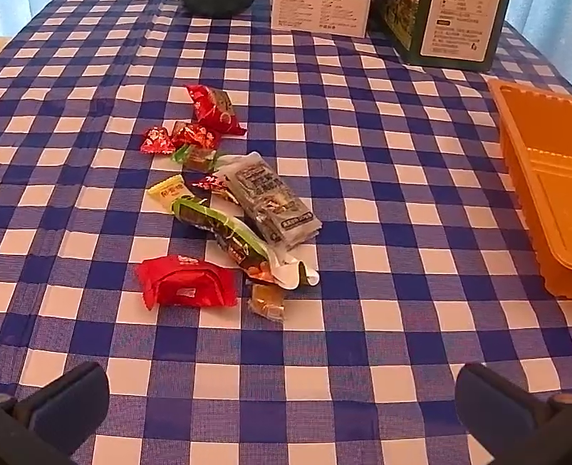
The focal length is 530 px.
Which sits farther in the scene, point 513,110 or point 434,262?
point 513,110

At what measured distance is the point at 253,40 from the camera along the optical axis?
0.669 metres

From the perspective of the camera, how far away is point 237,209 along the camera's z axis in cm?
43.5

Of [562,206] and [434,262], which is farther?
[562,206]

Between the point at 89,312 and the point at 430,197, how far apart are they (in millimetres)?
305

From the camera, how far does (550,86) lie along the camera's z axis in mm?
674

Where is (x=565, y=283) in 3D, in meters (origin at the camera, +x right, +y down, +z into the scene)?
(0.218, 0.039, 0.374)

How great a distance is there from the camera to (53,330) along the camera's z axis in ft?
1.084

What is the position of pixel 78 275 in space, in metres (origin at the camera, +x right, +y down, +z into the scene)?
(-0.151, 0.031, 0.367)

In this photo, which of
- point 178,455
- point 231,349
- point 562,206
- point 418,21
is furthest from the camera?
point 418,21

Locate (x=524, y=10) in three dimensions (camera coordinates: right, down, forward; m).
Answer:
(0.450, -0.419, 0.871)

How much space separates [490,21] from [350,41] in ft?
0.630

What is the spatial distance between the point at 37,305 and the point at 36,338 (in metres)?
0.029

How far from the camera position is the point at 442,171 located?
1.637ft

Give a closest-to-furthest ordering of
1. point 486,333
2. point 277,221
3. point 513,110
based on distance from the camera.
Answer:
point 486,333 < point 277,221 < point 513,110

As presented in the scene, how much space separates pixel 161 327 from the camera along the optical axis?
1.127 feet

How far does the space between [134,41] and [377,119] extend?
1.081 ft

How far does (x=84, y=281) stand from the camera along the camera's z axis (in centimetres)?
36.4

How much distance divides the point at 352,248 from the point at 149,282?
15.9 cm

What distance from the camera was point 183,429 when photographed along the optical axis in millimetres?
294

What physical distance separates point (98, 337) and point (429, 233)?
27.3 cm

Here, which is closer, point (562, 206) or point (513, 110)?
point (562, 206)

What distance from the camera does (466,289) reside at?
0.393 metres
